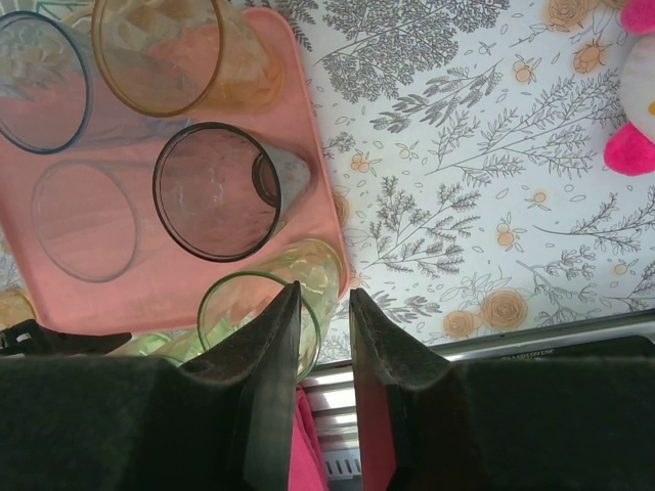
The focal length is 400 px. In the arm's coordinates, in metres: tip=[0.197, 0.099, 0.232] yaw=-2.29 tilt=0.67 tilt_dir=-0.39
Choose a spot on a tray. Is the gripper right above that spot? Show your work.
Tray: at (156, 296)
Where the gripper would land: (390, 208)
Gap right in the image ≈ -0.249 m
Gap up in the image ≈ -0.105 m
Image right, in the arm's axes = (cos(yaw), sin(yaw)) = (cos(-2.29), sin(-2.29)) = (-0.659, -0.752)
Image up, in the arm's axes = (-sin(yaw), cos(yaw)) = (0.752, -0.659)
Move = gap right · image right + gap up · image up = -0.249 · (-0.659, -0.752) + (-0.105) · (0.752, -0.659) = (0.085, 0.256) m
New position = tip + move = (0.197, 0.099) + (0.085, 0.256) = (0.282, 0.355) m
Length of the move = √(0.085² + 0.256²) = 0.270 m
Lined up (within 0.02 m)? 0.270 ≥ 0.02, so no
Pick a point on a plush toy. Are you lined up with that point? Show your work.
Plush toy: at (630, 147)
Where the gripper would land: (390, 208)
Gap right in the image ≈ 0.168 m
Gap up in the image ≈ 0.053 m
Image right, in the arm's axes = (cos(yaw), sin(yaw)) = (cos(-2.29), sin(-2.29)) = (-0.659, -0.752)
Image up, in the arm's axes = (-sin(yaw), cos(yaw)) = (0.752, -0.659)
Move = gap right · image right + gap up · image up = 0.168 · (-0.659, -0.752) + 0.053 · (0.752, -0.659) = (-0.071, -0.161) m
New position = tip + move = (0.197, 0.099) + (-0.071, -0.161) = (0.126, -0.062) m
Length of the move = √((-0.071)² + (-0.161)²) = 0.176 m
Lined up (within 0.02 m)? 0.176 ≥ 0.02, so no
